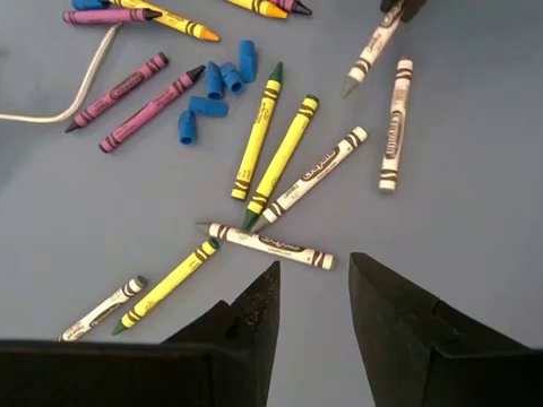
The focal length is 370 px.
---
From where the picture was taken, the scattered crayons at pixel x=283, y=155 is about 22.4 centimeters away.
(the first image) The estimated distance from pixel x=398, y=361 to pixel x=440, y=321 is 1.1 centimeters.
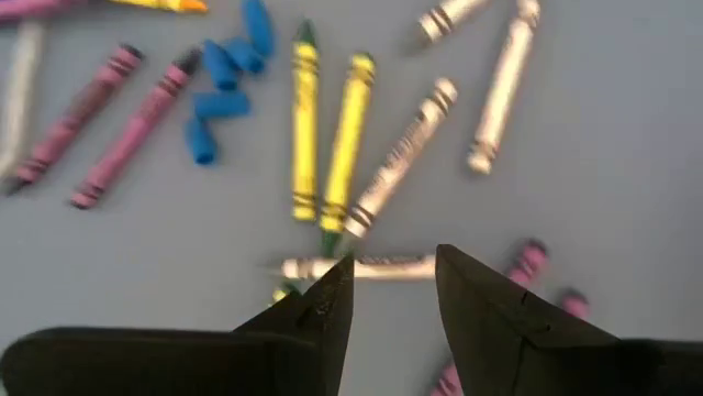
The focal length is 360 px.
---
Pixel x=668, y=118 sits 15.4 centimeters from the camera.
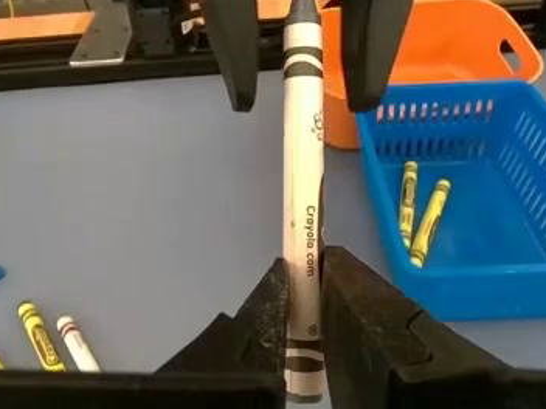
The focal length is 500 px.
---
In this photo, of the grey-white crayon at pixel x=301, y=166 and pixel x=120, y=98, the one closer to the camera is the grey-white crayon at pixel x=301, y=166.
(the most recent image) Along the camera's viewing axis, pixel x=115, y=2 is 53.0 centimeters out.
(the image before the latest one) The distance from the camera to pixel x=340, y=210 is 15.4 centimeters.
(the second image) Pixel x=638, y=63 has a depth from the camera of 15.6 centimeters.
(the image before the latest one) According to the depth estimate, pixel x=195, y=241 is 16.4 centimeters from the camera.
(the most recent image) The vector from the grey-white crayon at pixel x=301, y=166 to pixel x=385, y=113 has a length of 24.2 centimeters.
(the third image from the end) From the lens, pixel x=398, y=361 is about 6.9 centimeters away.
